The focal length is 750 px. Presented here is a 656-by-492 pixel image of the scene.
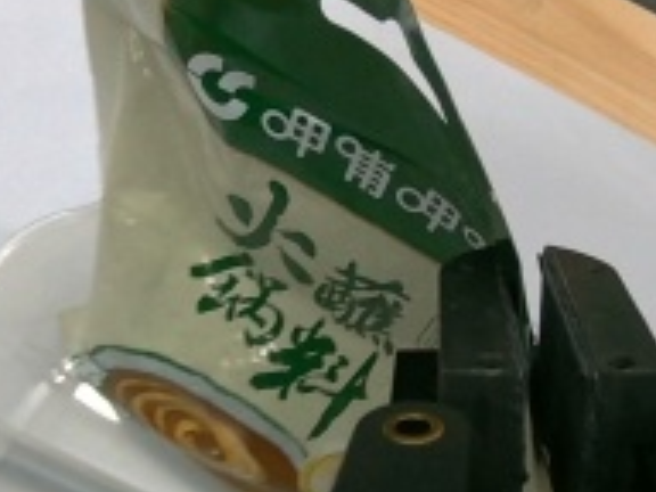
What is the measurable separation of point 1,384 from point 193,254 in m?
0.105

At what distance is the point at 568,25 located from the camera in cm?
34.0

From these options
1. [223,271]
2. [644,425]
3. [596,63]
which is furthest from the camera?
[596,63]

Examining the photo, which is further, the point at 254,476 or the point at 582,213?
the point at 582,213

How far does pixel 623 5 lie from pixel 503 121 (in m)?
0.119

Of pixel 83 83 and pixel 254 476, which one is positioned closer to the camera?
pixel 254 476

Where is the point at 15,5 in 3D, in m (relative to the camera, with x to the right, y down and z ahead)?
(-0.110, -0.086, 0.290)

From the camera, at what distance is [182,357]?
17.4cm

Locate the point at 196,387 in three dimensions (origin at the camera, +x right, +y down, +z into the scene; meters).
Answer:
(-0.029, 0.032, 0.175)

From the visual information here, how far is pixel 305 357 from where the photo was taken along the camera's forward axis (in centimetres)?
16.3

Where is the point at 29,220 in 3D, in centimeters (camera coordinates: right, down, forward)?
(-9.4, -0.8, 25.7)

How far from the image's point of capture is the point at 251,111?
0.124 meters

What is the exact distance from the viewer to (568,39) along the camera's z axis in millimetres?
336

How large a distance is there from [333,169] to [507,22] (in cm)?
24.2

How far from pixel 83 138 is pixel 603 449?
0.763 feet

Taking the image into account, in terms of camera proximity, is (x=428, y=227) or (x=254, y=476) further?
(x=254, y=476)

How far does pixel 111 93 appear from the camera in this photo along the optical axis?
0.150 m

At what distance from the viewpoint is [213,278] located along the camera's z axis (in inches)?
6.44

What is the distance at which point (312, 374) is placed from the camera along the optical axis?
0.165 metres

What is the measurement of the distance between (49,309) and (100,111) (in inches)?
4.18

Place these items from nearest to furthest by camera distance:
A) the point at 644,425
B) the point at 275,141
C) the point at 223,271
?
the point at 644,425 → the point at 275,141 → the point at 223,271

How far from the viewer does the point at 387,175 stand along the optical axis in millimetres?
100

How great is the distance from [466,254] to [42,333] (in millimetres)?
173
